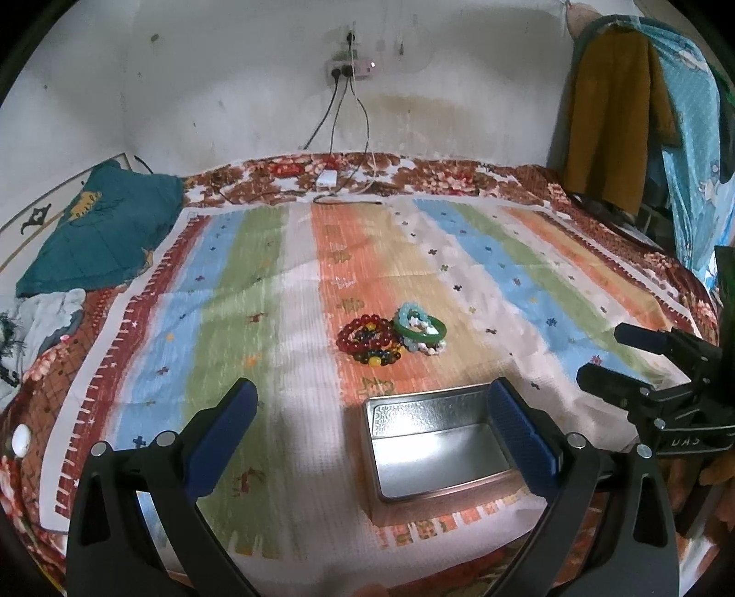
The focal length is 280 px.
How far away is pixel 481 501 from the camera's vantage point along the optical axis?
0.596 feet

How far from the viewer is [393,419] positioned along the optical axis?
0.768ft

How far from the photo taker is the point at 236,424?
86mm

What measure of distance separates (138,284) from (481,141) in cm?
137.6

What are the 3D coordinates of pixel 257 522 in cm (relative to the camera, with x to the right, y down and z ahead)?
(-9.2, 17.5, 16.1)

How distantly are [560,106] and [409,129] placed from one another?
0.923 metres

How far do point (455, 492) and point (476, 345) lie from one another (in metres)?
0.240

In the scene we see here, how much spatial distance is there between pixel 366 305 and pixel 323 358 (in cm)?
11.9

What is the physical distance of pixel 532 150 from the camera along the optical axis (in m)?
1.139

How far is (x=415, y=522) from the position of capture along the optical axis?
182mm

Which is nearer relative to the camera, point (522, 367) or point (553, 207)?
point (522, 367)

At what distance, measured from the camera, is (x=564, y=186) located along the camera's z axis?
1038mm

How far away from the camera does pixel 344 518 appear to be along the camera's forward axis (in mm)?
180

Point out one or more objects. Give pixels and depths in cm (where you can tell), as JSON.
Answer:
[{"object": "teal pillow", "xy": [106, 225]}, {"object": "striped cloth", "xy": [230, 321], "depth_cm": 36.9}, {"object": "green bangle", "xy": [421, 328]}]

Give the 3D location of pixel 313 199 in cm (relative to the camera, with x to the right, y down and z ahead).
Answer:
(-17.5, -30.6, 78.3)

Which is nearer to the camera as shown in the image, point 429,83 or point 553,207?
point 429,83

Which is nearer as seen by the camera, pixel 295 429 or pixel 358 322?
pixel 295 429

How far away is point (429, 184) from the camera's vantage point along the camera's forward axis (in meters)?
0.948
